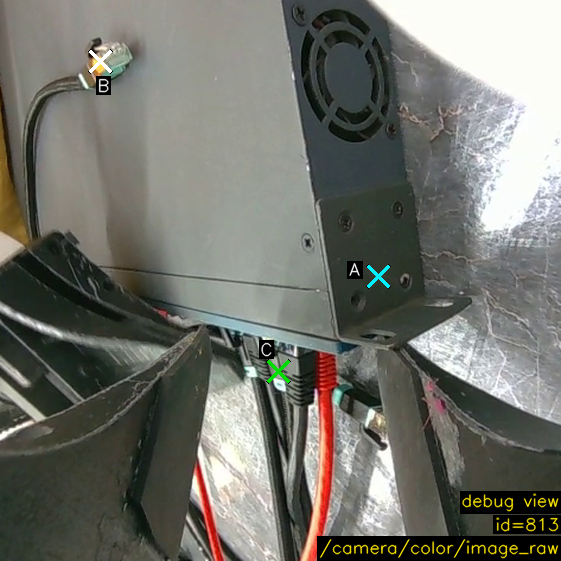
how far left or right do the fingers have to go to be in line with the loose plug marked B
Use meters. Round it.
From here, 0.08 metres left.
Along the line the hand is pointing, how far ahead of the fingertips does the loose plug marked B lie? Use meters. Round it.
The loose plug marked B is 0.11 metres ahead.
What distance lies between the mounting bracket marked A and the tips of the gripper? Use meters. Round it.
The gap is 0.03 metres.
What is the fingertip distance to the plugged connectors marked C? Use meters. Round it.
About 0.05 metres straight-line.
